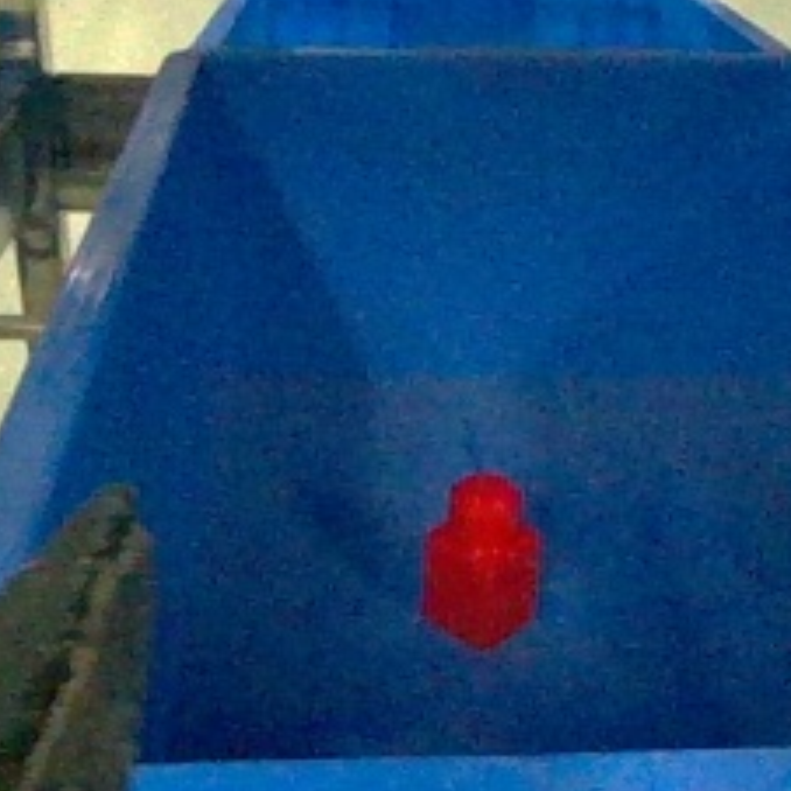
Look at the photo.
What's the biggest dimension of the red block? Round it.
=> 6 centimeters.
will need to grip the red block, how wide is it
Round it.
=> 4 centimeters.
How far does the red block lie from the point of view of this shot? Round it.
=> 50 centimeters.
